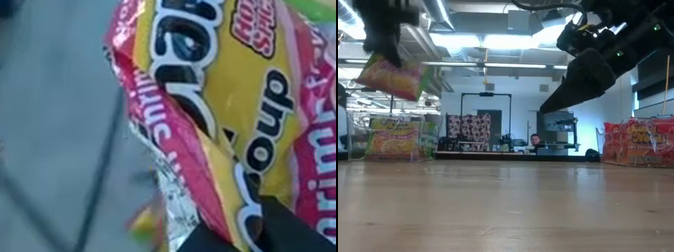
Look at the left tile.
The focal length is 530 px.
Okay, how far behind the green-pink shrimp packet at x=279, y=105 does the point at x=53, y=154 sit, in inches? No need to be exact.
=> about 82 inches
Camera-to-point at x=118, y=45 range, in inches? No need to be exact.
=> about 4 inches
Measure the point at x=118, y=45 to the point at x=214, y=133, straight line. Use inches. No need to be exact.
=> about 1 inch
